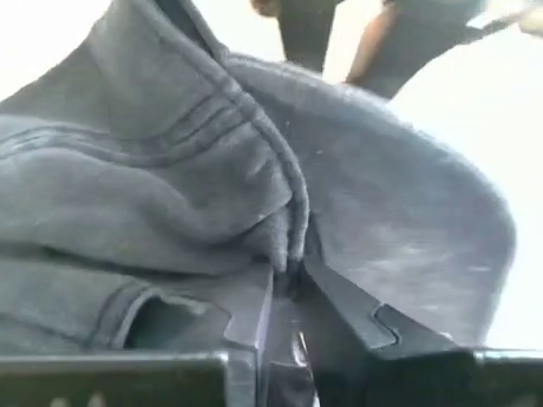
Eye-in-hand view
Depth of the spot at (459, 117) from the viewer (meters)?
Roughly 0.234 metres.
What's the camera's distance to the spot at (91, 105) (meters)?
Roughly 0.113 metres.
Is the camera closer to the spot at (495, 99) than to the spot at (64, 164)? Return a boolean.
False
